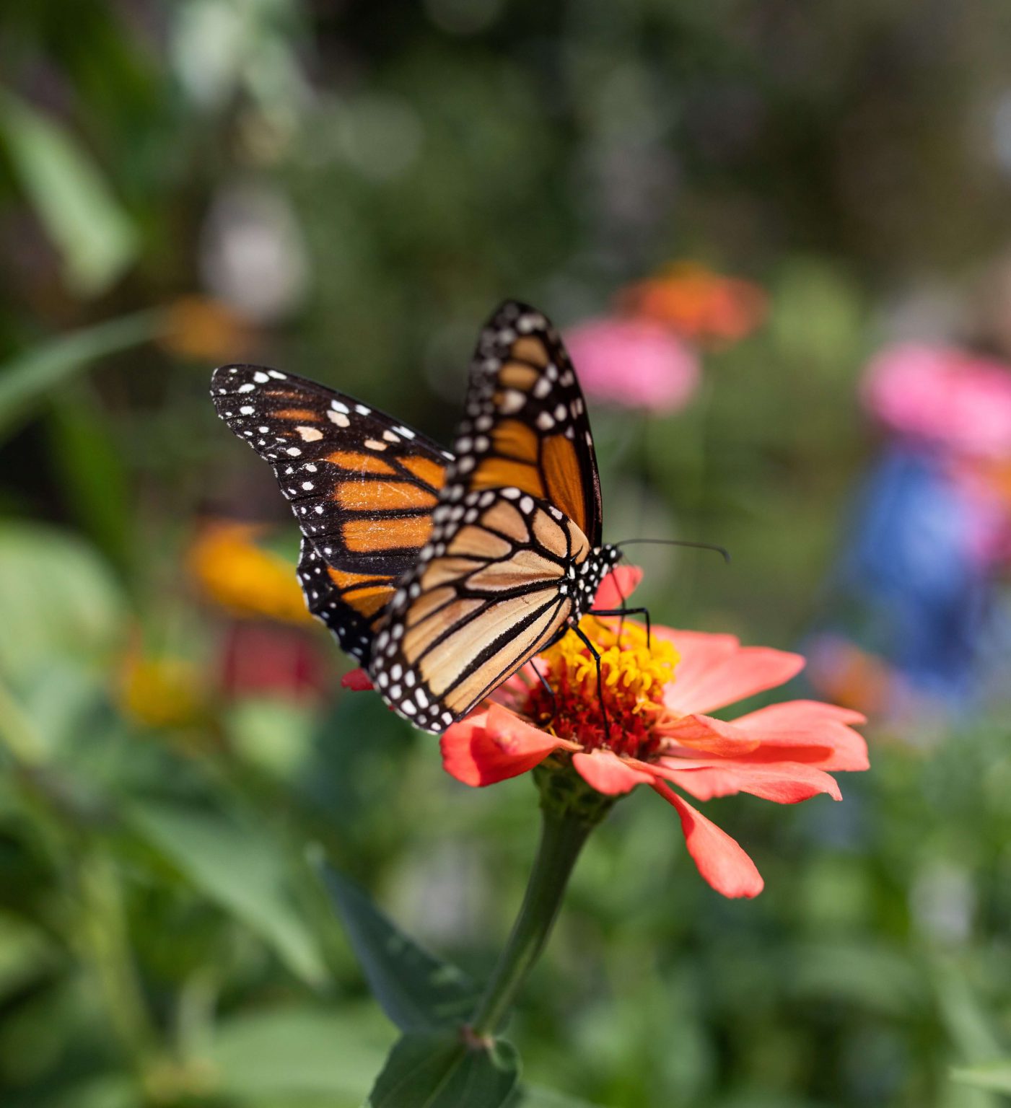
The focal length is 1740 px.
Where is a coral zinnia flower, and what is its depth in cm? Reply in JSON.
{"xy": [661, 727], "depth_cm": 26.6}
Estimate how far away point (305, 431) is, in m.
0.26
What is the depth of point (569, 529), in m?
0.27
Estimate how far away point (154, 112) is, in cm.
40.4
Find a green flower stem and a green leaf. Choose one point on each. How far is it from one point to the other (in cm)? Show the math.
Green flower stem: at (532, 914), depth ≈ 23.0 cm
Green leaf: at (235, 876), depth ≈ 27.4 cm
Difference across the image ≈ 4.6 cm
Depth difference = 27.4 - 23.0 = 4.4 cm
Total distance = √(difference across the image² + depth difference²) = √(4.6² + 4.4²) = 6.4 cm
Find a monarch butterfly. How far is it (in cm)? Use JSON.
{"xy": [440, 516], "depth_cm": 25.1}
